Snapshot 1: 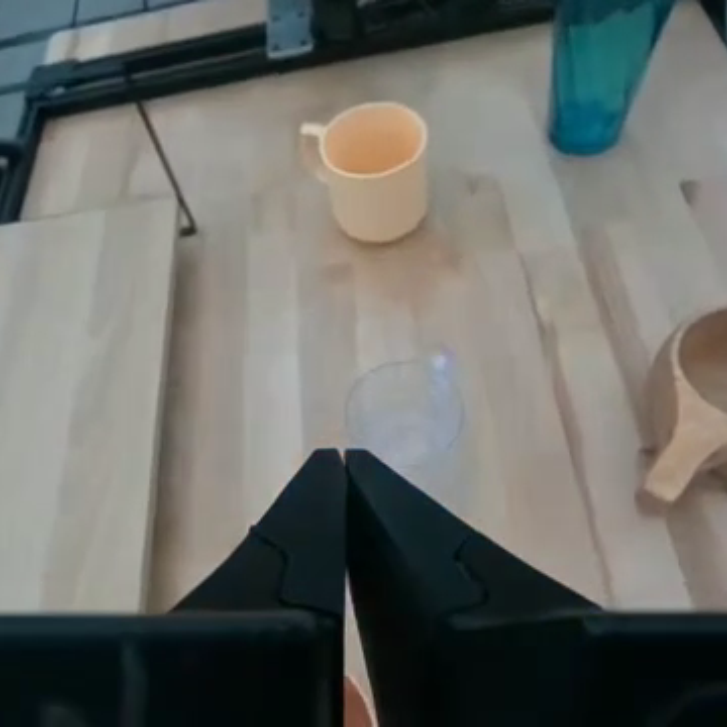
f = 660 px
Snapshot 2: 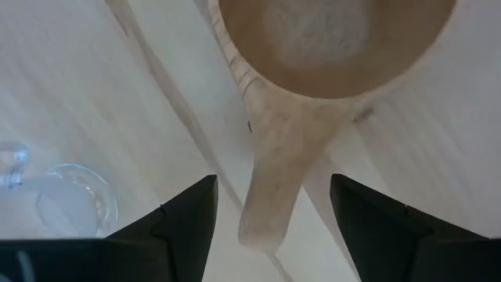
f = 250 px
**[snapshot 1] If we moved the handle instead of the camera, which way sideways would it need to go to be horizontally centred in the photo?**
Left

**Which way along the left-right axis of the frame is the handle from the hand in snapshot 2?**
Left

